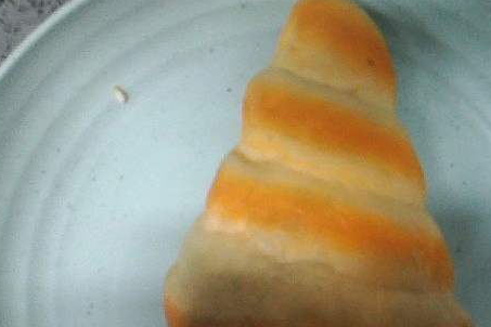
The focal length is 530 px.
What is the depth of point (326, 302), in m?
0.122
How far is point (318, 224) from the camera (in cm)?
12.6
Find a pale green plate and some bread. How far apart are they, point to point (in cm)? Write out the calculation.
Pale green plate: pixel (88, 183), depth ≈ 15.7 cm
Bread: pixel (317, 316), depth ≈ 12.1 cm
Offset in the image plane ≈ 7.5 cm
Depth offset = 15.7 − 12.1 = 3.6 cm
Straight-line distance = √(offset in the image plane² + depth offset²) = √(7.5² + 3.6²) = 8.3 cm
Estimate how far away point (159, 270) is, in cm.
16.2
